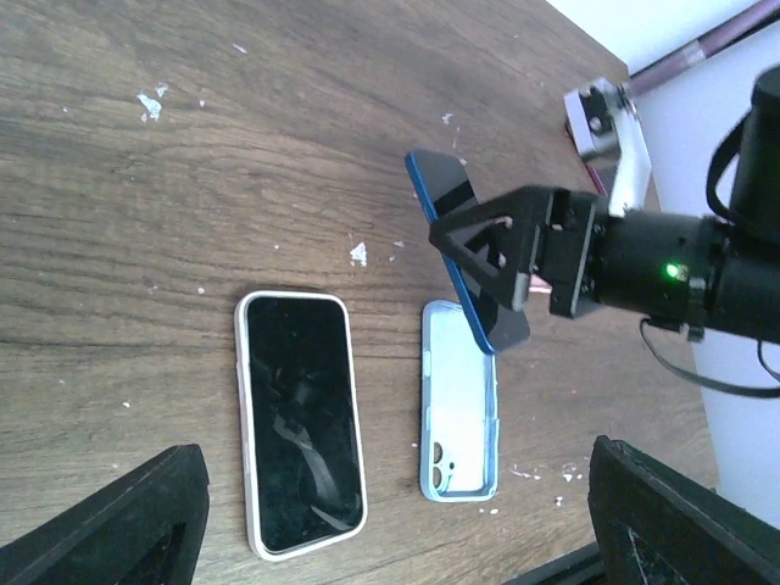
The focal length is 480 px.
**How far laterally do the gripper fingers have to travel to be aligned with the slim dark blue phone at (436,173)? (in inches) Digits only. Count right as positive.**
+1.1

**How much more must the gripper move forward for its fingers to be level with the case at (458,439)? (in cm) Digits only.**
22.0

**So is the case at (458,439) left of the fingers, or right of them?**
right

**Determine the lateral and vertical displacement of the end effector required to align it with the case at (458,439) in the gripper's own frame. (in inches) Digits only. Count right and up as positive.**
[+1.9, -7.3]

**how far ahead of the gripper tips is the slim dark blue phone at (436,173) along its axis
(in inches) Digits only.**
10.3

